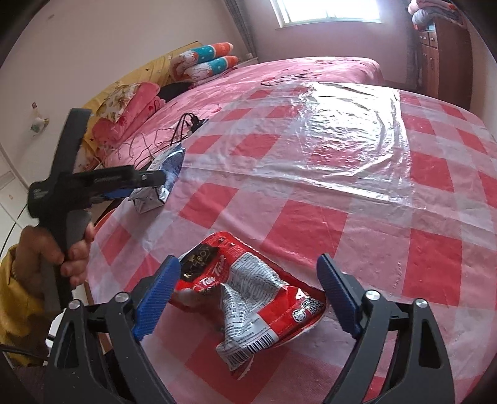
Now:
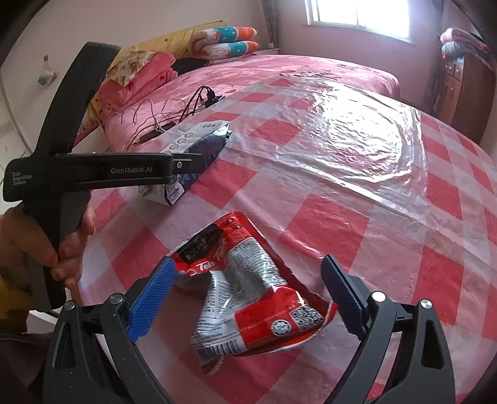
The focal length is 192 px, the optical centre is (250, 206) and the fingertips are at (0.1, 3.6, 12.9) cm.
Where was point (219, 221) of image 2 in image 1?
[209, 240]
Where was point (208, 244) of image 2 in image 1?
[205, 261]
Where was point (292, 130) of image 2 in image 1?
[269, 142]
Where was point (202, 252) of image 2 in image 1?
[199, 269]
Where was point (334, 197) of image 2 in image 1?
[311, 199]
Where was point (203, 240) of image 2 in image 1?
[200, 258]
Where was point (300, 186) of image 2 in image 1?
[278, 195]
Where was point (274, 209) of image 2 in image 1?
[255, 221]
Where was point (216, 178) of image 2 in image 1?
[203, 201]
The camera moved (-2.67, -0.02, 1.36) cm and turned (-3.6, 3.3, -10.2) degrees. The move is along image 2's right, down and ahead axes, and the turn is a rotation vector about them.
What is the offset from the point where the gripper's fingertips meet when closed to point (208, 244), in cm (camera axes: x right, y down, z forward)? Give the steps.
Same point in image 1: (205, 261)
Lens distortion: too large to triangulate
Estimated depth ≈ 12.0 cm
Right of the camera = (x - centre x) · depth / focal length = (208 - 250) · 12.0 / 192 = -2.6 cm
Down from the camera = (y - centre y) · depth / focal length = (244 - 206) · 12.0 / 192 = 2.4 cm
Offset = (right, down, depth) - fingertips = (-2.6, 2.4, 12.0) - (0.1, 3.6, 12.9) = (-2.7, -1.2, -0.9) cm
Would closing now pinch that exact spot? maybe
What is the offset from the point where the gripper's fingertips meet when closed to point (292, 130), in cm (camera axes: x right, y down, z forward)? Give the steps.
Same point in image 1: (269, 142)
Lens distortion: too large to triangulate
Estimated depth ≈ 23.3 cm
Right of the camera ≈ 5.4 cm
Down from the camera ≈ -9.8 cm
Offset = (right, down, depth) - fingertips = (5.4, -9.8, 23.3) - (0.1, 3.6, 12.9) = (5.3, -13.4, 10.4) cm
Would closing now pinch that exact spot? no
